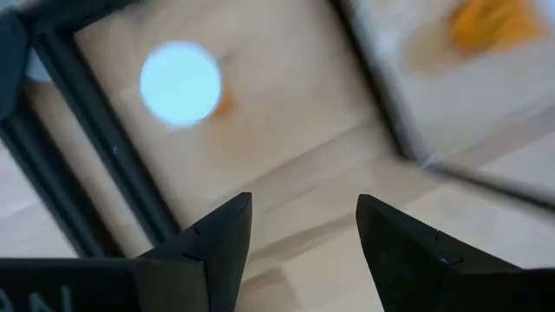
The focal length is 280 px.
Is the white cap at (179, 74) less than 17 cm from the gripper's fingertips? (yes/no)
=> yes
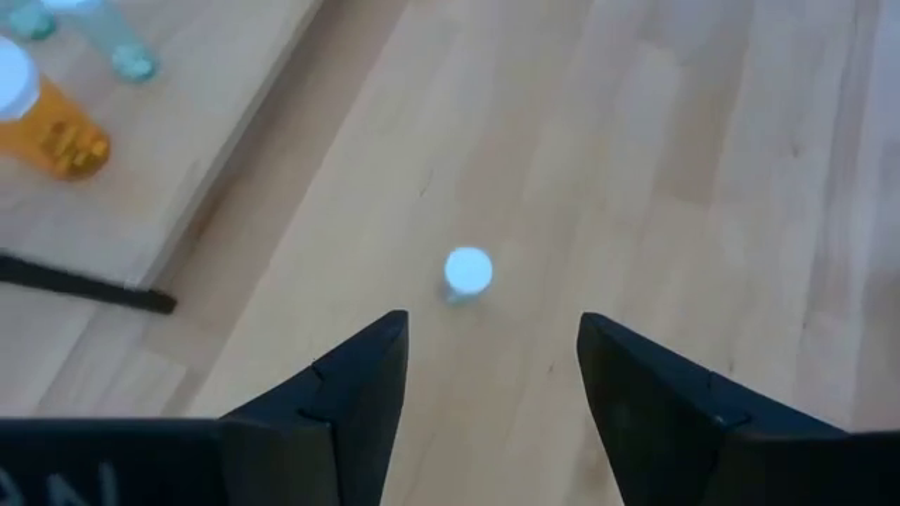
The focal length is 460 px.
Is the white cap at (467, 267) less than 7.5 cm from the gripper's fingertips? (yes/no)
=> no
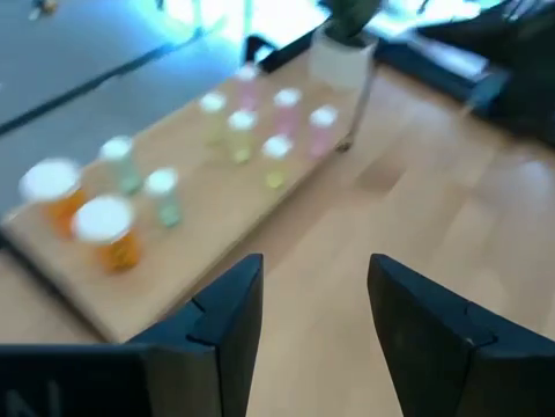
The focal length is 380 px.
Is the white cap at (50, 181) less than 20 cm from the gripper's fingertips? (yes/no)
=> no
